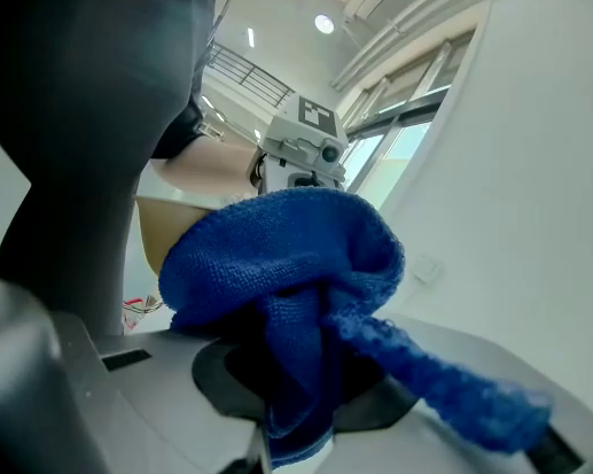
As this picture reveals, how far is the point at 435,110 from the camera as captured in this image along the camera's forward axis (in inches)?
40.21

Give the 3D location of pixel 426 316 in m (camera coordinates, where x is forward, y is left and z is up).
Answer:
(0.407, -0.370, -0.243)

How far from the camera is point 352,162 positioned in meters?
2.137

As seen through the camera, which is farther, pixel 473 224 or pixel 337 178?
pixel 473 224

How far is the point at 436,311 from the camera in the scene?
38.6 centimetres

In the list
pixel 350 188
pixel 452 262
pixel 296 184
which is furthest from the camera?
pixel 350 188

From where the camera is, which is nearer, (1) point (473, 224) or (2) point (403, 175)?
(1) point (473, 224)

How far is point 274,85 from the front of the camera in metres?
4.032

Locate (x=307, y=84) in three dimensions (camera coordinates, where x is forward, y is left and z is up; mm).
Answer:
(4002, -243, 4515)

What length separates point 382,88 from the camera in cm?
266.5

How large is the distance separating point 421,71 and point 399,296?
3646 mm

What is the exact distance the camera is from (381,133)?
70.99 inches

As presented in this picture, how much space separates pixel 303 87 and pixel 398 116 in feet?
13.658

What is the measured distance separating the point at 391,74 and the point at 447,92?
3.542 metres

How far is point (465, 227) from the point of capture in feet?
1.299

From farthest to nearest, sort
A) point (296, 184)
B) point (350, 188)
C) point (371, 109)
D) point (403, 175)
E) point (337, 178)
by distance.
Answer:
1. point (371, 109)
2. point (350, 188)
3. point (403, 175)
4. point (337, 178)
5. point (296, 184)

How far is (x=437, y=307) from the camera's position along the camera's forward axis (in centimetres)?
38.8

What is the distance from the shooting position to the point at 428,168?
23.87 inches

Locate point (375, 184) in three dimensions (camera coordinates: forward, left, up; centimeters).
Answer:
(154.1, -77.9, 51.6)

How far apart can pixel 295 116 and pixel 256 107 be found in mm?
5615

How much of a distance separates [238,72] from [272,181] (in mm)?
6354

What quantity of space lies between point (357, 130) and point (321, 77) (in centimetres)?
346.1

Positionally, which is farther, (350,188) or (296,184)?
(350,188)
